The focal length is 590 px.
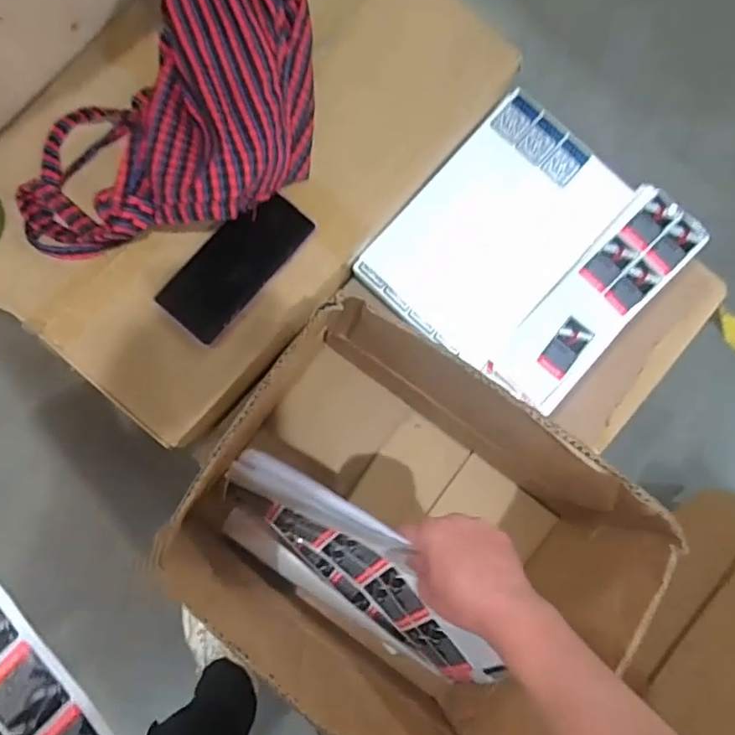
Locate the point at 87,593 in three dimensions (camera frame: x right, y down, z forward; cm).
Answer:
(-52.5, 42.4, 106.4)

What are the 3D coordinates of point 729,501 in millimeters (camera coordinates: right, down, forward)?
(551, 206, 937)

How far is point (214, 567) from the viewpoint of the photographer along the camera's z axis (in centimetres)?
50.9

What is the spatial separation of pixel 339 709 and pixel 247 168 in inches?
17.41

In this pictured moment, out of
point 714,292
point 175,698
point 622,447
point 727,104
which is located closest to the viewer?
point 714,292

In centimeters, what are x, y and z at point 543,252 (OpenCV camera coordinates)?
(19.6, -12.9, 68.2)

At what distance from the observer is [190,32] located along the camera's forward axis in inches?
21.39

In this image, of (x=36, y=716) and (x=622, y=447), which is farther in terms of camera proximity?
(x=622, y=447)

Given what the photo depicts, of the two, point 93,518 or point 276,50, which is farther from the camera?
point 93,518

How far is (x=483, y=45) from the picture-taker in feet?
1.941

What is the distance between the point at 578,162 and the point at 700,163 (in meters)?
1.279

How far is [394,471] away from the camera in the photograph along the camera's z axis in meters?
0.655

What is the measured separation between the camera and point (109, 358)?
549 mm

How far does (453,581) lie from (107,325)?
1.287ft

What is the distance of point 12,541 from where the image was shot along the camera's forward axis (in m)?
1.101

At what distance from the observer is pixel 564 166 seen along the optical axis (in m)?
0.686

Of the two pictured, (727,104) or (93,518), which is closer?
(93,518)

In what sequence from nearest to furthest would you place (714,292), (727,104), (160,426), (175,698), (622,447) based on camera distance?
1. (160,426)
2. (714,292)
3. (175,698)
4. (622,447)
5. (727,104)

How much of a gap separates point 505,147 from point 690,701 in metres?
0.720

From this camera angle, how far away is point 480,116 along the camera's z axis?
2.161 feet

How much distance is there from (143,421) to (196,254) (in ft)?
0.568

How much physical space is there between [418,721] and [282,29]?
64.3 centimetres

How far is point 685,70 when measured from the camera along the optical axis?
5.458 ft
